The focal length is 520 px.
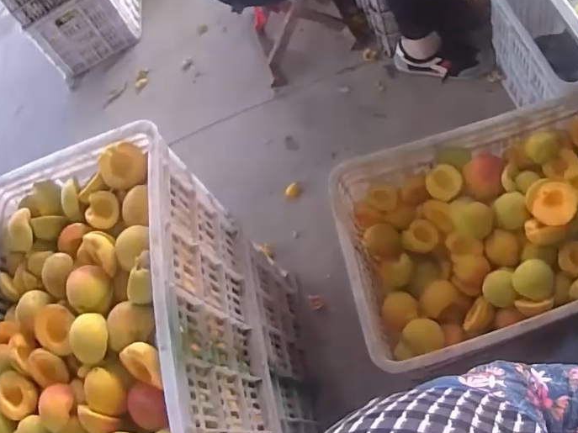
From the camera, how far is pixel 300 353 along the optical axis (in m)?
0.987

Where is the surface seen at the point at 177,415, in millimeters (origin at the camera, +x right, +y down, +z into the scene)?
(-123, 202, 494)

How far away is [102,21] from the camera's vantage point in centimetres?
154.6

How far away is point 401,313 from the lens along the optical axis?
82.7cm

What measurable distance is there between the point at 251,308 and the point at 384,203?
12.35 inches

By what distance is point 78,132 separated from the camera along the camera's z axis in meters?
1.769

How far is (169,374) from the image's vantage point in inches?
20.16

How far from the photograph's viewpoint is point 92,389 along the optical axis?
0.548 meters

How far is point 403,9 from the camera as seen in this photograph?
104.4cm

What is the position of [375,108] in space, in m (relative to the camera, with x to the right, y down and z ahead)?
(0.212, -0.269, 1.255)

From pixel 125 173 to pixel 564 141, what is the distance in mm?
706

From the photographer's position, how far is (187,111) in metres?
1.445

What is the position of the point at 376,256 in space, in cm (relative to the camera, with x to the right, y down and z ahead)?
(15.7, 7.2, 92.5)

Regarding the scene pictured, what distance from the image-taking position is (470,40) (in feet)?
3.602
